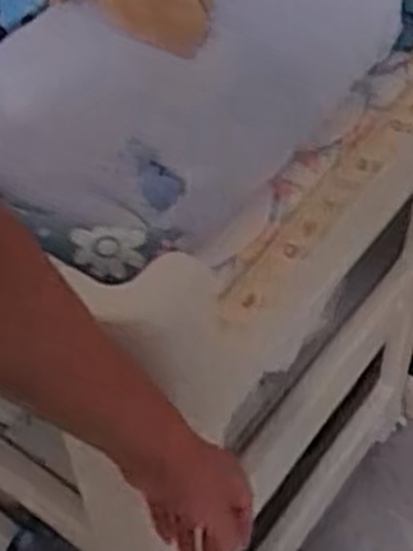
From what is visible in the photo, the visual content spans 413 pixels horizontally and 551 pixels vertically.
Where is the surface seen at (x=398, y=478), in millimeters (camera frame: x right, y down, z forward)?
(291, 307, 1419)

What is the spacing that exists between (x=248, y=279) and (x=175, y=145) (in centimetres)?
12.5

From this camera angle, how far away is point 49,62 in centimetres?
85.6

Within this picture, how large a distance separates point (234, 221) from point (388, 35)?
0.950 feet

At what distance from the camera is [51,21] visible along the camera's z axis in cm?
89.6

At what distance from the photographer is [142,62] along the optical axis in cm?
80.9

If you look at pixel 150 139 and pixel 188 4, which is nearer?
pixel 150 139

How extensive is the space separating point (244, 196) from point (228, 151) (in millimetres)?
41

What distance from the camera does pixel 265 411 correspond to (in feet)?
3.391

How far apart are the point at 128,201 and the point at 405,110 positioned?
1.048ft

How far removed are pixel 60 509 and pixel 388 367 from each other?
0.495m

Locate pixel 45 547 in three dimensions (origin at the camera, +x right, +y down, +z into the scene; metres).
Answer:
(-0.178, 0.299, 1.033)

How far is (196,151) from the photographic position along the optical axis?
76.2 cm

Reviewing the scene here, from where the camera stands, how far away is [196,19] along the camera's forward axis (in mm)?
839

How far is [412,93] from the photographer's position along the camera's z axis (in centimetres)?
88.8

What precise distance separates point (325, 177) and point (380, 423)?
0.561m

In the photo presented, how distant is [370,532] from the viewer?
1.379 metres

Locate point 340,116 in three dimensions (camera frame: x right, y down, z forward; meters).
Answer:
(0.126, -0.149, 0.858)

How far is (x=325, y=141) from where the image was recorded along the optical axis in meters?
0.840
